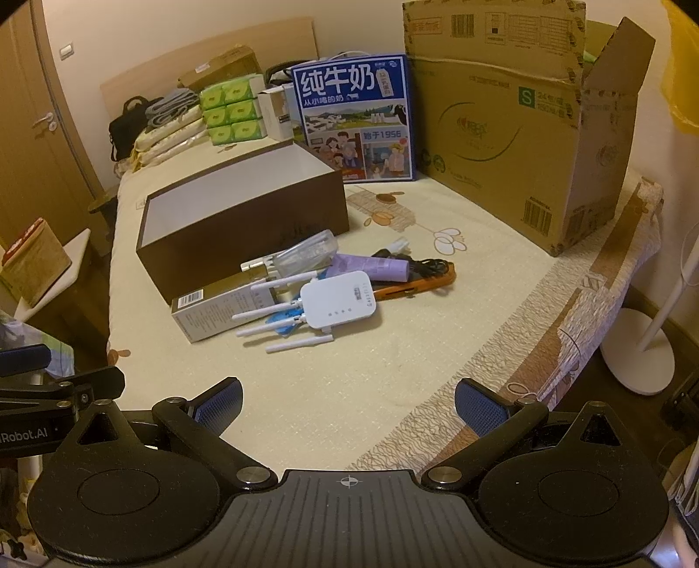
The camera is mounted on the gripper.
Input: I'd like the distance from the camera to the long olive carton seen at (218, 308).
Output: 41.0 centimeters
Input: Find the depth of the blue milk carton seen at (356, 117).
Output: 58.7 centimeters
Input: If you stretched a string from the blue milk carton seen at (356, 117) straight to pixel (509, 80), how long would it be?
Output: 32.3 centimeters
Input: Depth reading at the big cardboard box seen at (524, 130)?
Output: 38.5 centimeters
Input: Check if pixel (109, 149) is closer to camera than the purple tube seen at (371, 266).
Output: no
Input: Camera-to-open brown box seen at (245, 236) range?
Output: 48.2 centimeters
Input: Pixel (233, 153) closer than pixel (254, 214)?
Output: no
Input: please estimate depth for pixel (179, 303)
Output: 40.3 centimeters
